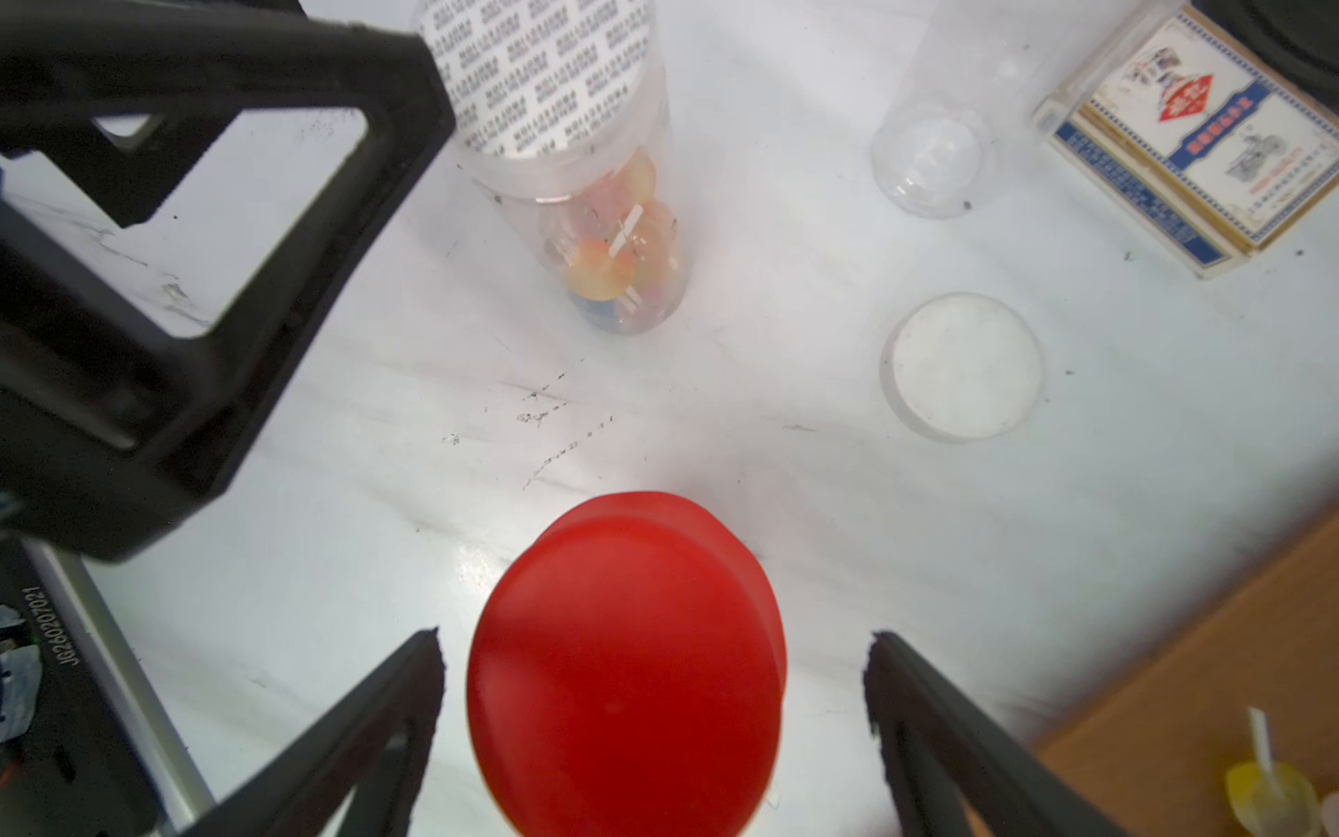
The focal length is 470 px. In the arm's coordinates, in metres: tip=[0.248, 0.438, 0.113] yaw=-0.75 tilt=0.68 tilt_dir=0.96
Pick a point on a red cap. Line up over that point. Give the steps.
Red cap: pixel (625, 681)
Going straight down, the gripper lands at: (657, 668)
Error right in the image ≈ -0.006 m
Error up in the image ≈ -0.001 m
Image right, in the arm's axes = (cos(yaw), sin(yaw)) = (cos(-0.75), sin(-0.75)) = (0.732, -0.682)
Image up, in the arm's axes = (-sin(yaw), cos(yaw)) = (0.682, 0.732)
Move = error right × image right + error up × image up = -0.006 × (0.732, -0.682) + (-0.001) × (0.682, 0.732) = (-0.005, 0.003) m
New position = tip + move = (0.248, 0.438) + (-0.005, 0.003) = (0.243, 0.441) m
Distance to move = √((-0.005)² + 0.003²) = 0.006 m
Lined up before the move (within 0.02 m)? 0.006 < 0.02, so yes
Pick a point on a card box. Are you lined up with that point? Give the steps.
Card box: pixel (1188, 124)
Going straight down, the gripper lands at: (657, 668)
Error right in the image ≈ 0.195 m
Error up in the image ≈ 0.166 m
Image right, in the arm's axes = (cos(yaw), sin(yaw)) = (cos(-0.75), sin(-0.75)) = (0.732, -0.682)
Image up, in the arm's axes = (-sin(yaw), cos(yaw)) = (0.682, 0.732)
Move = error right × image right + error up × image up = 0.195 × (0.732, -0.682) + 0.166 × (0.682, 0.732) = (0.256, -0.011) m
New position = tip + move = (0.248, 0.438) + (0.256, -0.011) = (0.504, 0.427) m
Distance to move = √(0.256² + (-0.011)²) = 0.256 m
Lined up (within 0.02 m)? 0.256 ≥ 0.02, so no
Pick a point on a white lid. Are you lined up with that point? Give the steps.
White lid: pixel (964, 365)
Going straight down, the gripper lands at: (657, 668)
Error right in the image ≈ 0.110 m
Error up in the image ≈ 0.082 m
Image right, in the arm's axes = (cos(yaw), sin(yaw)) = (cos(-0.75), sin(-0.75)) = (0.732, -0.682)
Image up, in the arm's axes = (-sin(yaw), cos(yaw)) = (0.682, 0.732)
Move = error right × image right + error up × image up = 0.110 × (0.732, -0.682) + 0.082 × (0.682, 0.732) = (0.136, -0.015) m
New position = tip + move = (0.248, 0.438) + (0.136, -0.015) = (0.384, 0.423) m
Distance to move = √(0.136² + (-0.015)²) = 0.137 m
Lined up (within 0.02 m)? 0.137 ≥ 0.02, so no
